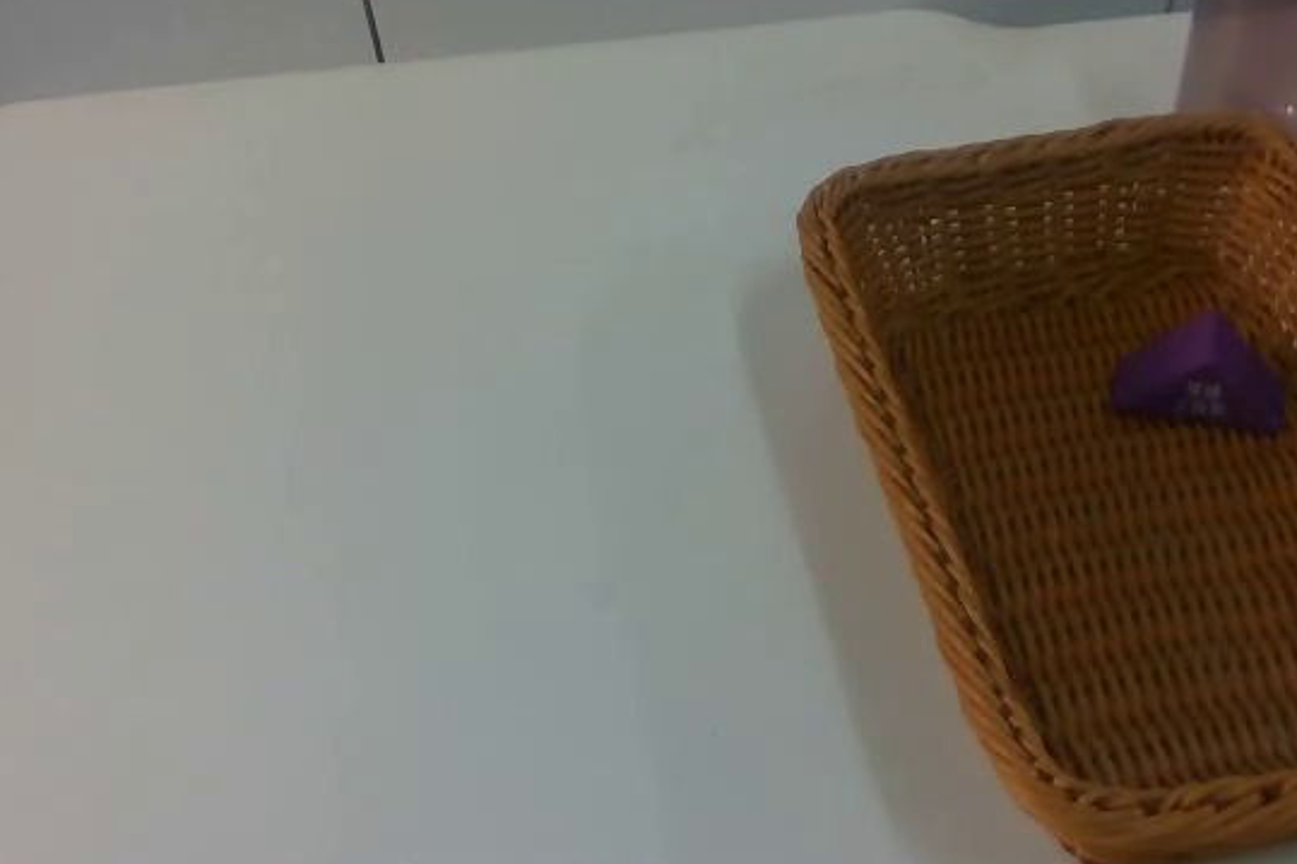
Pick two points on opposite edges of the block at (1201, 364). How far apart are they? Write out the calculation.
Physical span ≈ 4.0 cm
Edges: (1194, 424), (1208, 314)
Span in pixels = √((1208 - 1194)² + (424 - 314)²) = 111 px
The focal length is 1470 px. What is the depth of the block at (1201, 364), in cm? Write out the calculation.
Distance = focal length · physical span / span in pixels = 1470 · 4.0 / 111 = 53.0 cm
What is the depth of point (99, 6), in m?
0.74
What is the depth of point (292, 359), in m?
0.61
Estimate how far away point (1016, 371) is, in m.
0.58
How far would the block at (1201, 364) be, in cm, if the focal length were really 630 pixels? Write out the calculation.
Distance = focal length · physical span / span in pixels = 630 · 4.0 / 111 = 22.7 cm
